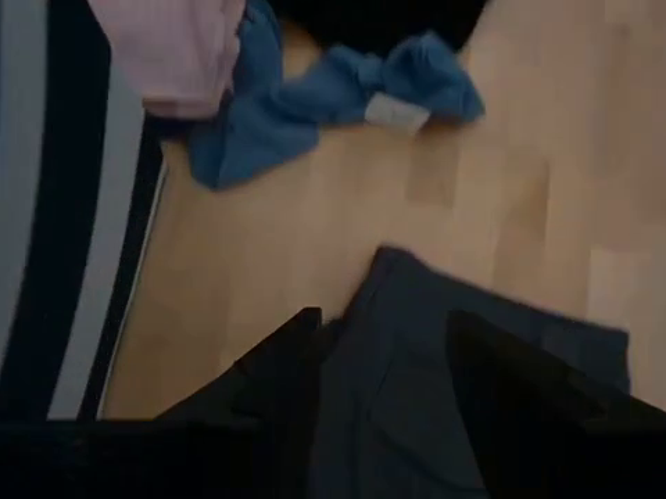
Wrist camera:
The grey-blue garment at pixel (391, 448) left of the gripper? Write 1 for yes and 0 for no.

0

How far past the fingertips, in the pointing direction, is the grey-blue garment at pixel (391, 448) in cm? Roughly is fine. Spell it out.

Sixteen centimetres.

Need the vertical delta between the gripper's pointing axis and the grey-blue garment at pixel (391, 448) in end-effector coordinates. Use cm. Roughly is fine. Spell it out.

Down: nineteen centimetres.

